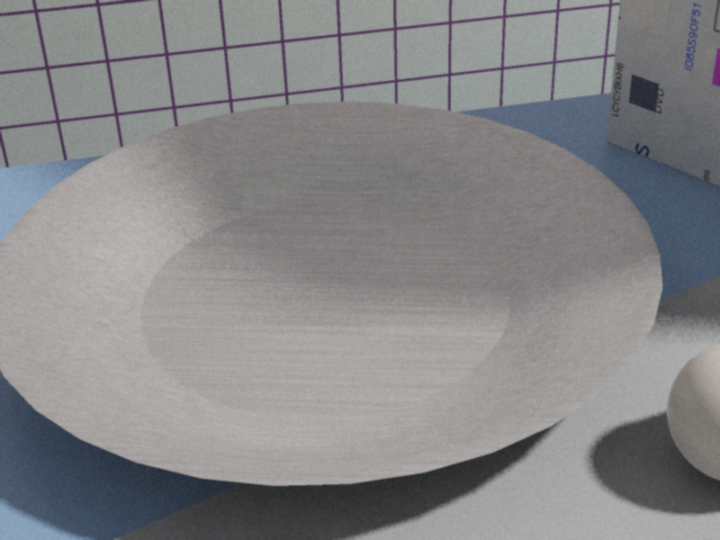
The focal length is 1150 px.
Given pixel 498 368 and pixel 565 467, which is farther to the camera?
pixel 498 368

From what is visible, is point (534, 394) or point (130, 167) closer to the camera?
point (534, 394)

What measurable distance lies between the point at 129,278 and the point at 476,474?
0.435 feet

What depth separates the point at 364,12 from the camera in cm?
65.2

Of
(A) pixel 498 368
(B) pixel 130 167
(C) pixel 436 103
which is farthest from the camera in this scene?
(C) pixel 436 103

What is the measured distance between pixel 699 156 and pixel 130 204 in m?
0.202

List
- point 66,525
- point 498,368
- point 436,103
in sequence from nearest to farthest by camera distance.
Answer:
point 66,525 < point 498,368 < point 436,103

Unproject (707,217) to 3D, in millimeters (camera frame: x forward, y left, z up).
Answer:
(398, -120, 18)

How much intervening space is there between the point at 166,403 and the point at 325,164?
0.434 feet

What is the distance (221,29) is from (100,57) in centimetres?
6.8

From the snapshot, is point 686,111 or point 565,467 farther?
point 686,111

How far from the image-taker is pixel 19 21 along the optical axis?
24.21 inches

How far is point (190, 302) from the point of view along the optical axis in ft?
1.167

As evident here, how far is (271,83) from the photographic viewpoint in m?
0.664

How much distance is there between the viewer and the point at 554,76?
70.0 cm

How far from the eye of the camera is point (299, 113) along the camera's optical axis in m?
0.424

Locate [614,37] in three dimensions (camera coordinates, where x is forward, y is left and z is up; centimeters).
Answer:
(69.3, -15.3, 14.0)

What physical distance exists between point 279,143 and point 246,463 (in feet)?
0.555

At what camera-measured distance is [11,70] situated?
2.064 feet

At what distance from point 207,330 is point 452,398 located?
79 millimetres

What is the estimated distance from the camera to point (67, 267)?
35.6 centimetres

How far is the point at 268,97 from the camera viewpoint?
669 mm

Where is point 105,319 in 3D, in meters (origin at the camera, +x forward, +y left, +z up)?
(0.343, 0.076, -0.015)
